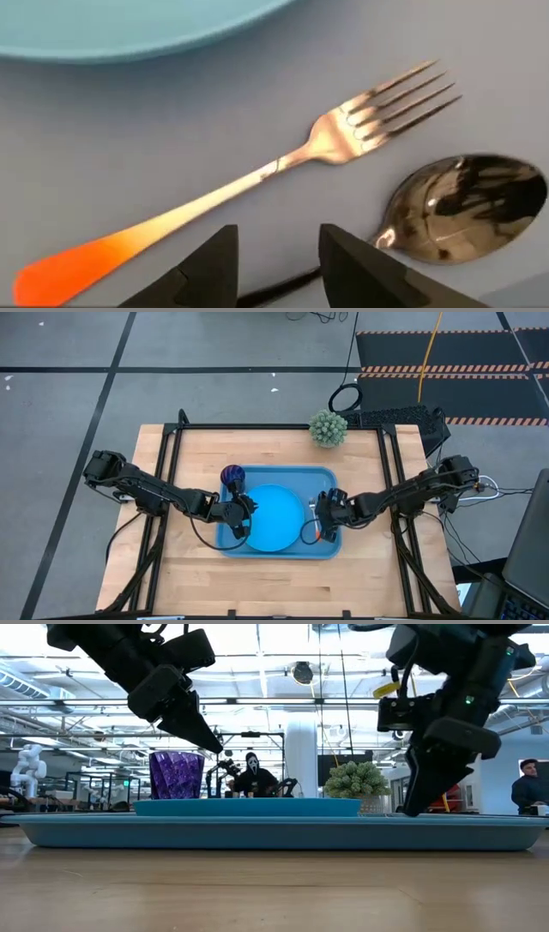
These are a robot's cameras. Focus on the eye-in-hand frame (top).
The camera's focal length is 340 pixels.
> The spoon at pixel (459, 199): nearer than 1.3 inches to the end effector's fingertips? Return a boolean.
False
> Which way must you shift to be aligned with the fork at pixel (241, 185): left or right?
Left.
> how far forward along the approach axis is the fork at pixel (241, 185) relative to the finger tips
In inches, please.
1.0 inches.
